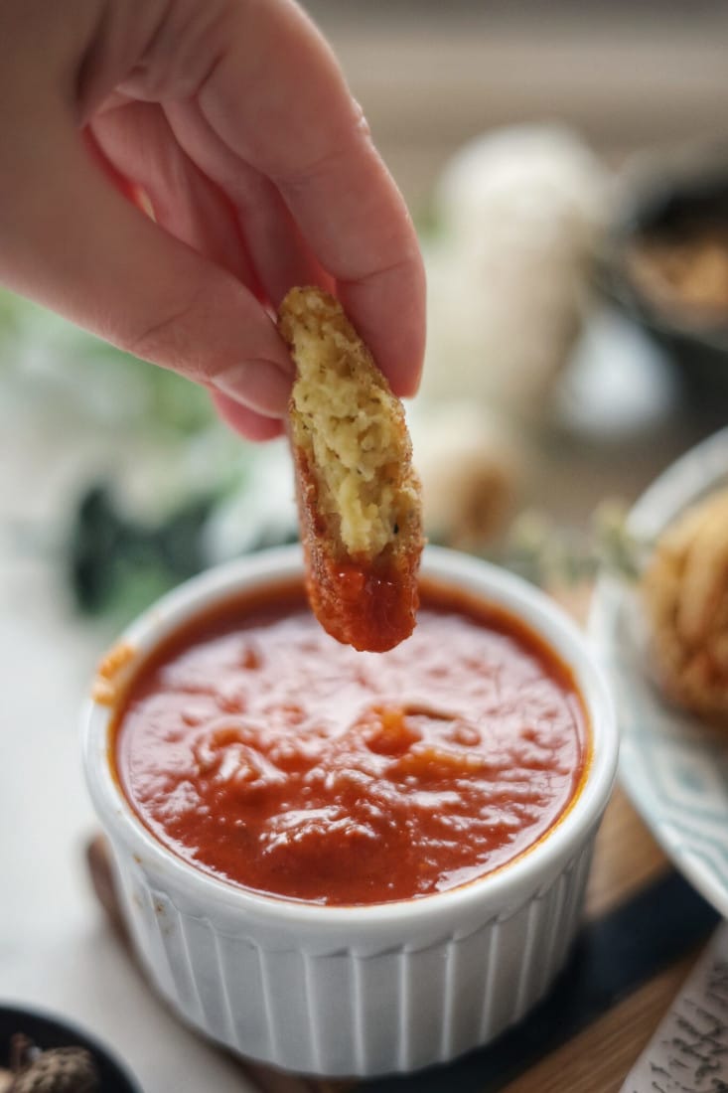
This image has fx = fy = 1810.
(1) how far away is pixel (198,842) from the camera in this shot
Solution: 28.3 cm
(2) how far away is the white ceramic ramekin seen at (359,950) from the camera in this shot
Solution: 27.1 cm
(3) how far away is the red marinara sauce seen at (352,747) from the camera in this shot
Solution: 29.4 cm
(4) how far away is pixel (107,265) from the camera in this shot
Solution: 25.1 cm
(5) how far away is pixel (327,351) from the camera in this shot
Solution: 27.3 cm
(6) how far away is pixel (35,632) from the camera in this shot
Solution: 41.2 cm
